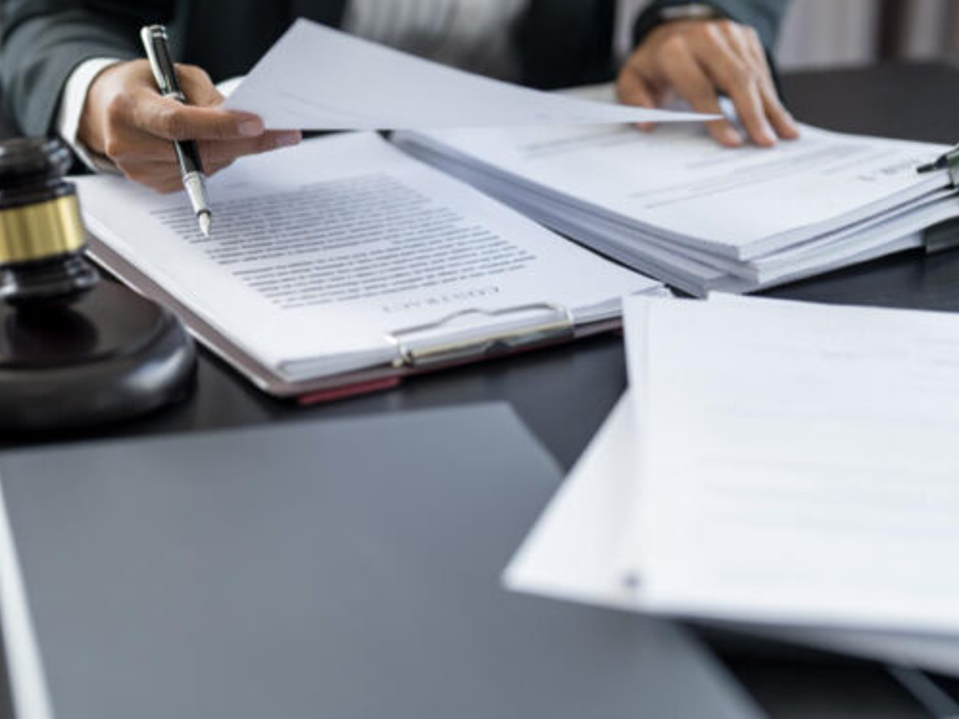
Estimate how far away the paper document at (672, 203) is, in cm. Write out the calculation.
Endpoints: (417, 144), (944, 148)
Actual size ≈ 33.7 cm
Apparent size = √((944 − 417)² + (148 − 144)²) = 527 px
Focal length ≈ 1420 px
Distance = focal length × actual size / apparent size = 1420 × 33.7 / 527 = 90.8 cm
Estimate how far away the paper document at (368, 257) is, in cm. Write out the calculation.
Endpoints: (78, 180), (662, 289)
Actual size ≈ 32.3 cm
Apparent size = √((662 − 78)² + (289 − 180)²) = 594 px
Distance = focal length × actual size / apparent size = 1420 × 32.3 / 594 = 77.2 cm
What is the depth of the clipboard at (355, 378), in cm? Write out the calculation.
Endpoints: (87, 243), (619, 325)
Actual size ≈ 25.7 cm
Apparent size = √((619 − 87)² + (325 − 243)²) = 538 px
Distance = focal length × actual size / apparent size = 1420 × 25.7 / 538 = 67.8 cm
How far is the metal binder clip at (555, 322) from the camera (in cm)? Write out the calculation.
Endpoints: (394, 348), (570, 311)
Actual size ≈ 8.7 cm
Apparent size = √((570 − 394)² + (348 − 311)²) = 180 px
Distance = focal length × actual size / apparent size = 1420 × 8.7 / 180 = 68.6 cm
